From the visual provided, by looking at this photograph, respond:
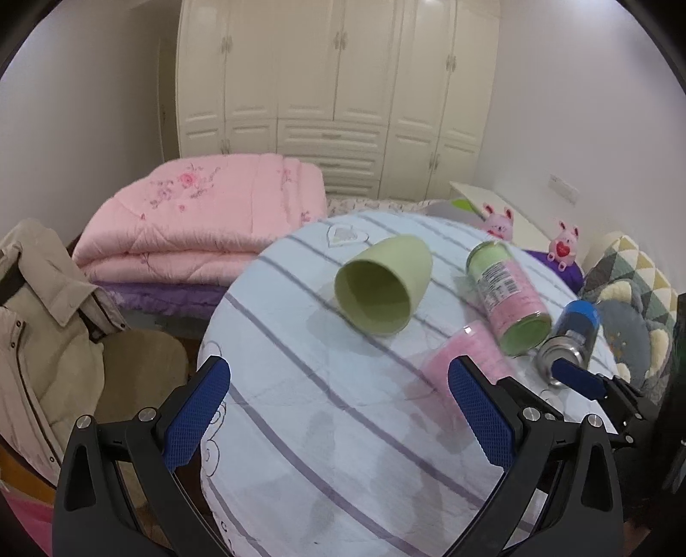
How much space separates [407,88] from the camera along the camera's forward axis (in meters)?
1.433

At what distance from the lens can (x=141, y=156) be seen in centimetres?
213.6

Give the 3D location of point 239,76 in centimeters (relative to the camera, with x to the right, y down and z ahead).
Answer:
(-67.2, -141.2, 130.4)

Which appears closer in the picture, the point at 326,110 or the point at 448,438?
the point at 448,438

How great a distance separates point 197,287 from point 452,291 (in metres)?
0.739

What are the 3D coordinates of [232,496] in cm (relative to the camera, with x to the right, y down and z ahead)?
(-6.9, 14.1, 12.1)

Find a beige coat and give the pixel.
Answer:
[38,325]

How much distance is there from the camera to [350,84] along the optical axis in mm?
1420

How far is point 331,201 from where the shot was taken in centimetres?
178.6

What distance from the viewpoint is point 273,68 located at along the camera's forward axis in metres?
1.301

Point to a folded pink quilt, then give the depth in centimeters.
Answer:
(201,231), 66.9 centimeters

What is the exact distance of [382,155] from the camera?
1773 mm

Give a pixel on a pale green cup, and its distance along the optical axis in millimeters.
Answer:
(383, 285), 287 millimeters

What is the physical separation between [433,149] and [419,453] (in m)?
2.062

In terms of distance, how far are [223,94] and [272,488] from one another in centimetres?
205.9

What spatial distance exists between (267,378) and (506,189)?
6.230 ft

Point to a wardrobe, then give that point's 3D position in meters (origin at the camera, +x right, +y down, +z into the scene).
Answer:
(335, 99), at (-0.018, -1.248, 1.490)

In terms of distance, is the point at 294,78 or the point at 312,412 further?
the point at 294,78

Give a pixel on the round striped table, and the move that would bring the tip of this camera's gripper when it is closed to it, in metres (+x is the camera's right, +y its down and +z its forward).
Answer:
(325, 428), offset (-0.008, 0.071, 0.040)

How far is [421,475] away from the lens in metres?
0.143

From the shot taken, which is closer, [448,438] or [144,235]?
[448,438]

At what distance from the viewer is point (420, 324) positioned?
0.262 metres
